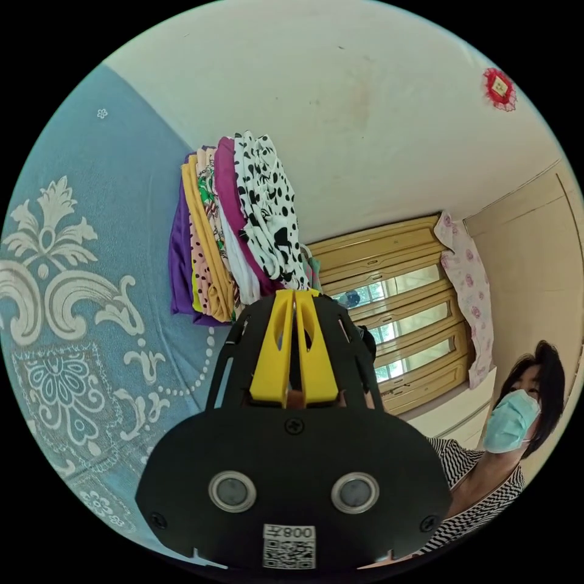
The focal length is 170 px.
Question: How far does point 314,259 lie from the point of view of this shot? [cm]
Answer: Approximately 112.9 centimetres

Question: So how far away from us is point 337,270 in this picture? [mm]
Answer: Approximately 1467 millimetres

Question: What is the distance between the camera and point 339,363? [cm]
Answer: Approximately 7.3 centimetres

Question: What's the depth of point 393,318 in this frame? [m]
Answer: Approximately 1.412 metres

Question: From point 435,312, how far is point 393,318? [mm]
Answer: Approximately 468 millimetres

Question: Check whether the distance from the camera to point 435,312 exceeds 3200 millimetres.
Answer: No

